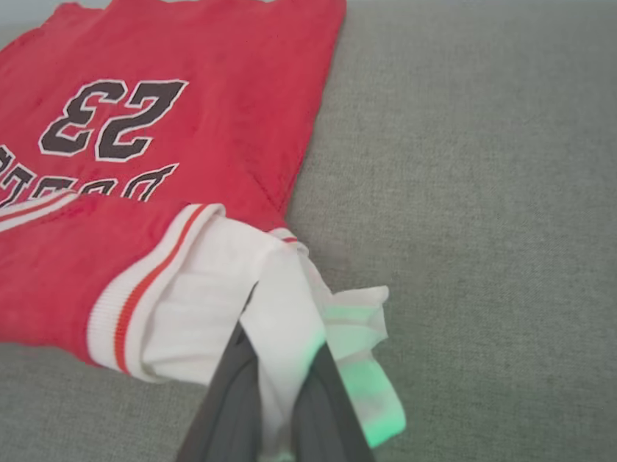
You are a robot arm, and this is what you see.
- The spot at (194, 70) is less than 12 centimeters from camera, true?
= nope
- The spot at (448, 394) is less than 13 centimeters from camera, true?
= nope
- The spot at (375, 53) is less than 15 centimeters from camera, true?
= nope
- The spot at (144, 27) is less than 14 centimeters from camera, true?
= nope
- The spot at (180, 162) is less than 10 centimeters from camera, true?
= nope
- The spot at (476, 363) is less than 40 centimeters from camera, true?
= yep
